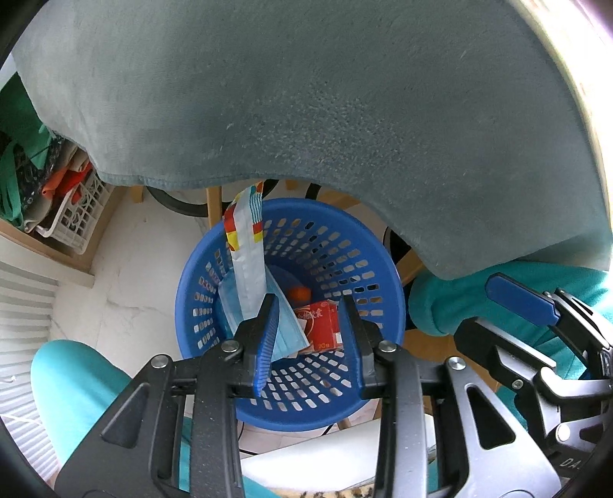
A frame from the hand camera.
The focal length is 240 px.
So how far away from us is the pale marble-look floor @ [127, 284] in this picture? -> 0.473 m
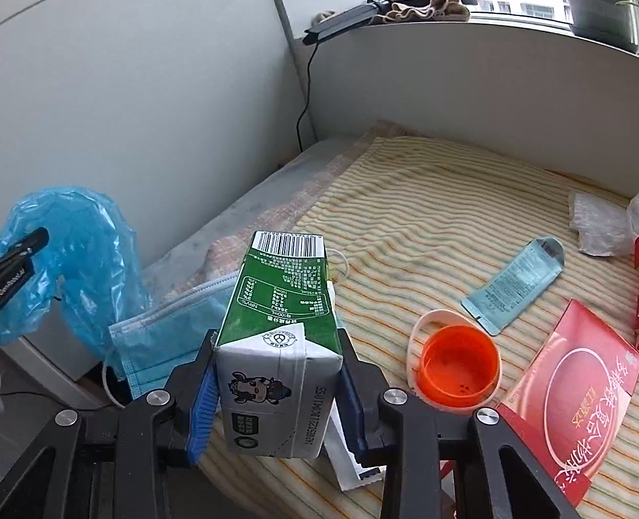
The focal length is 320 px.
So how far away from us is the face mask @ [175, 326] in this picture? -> 0.217 m
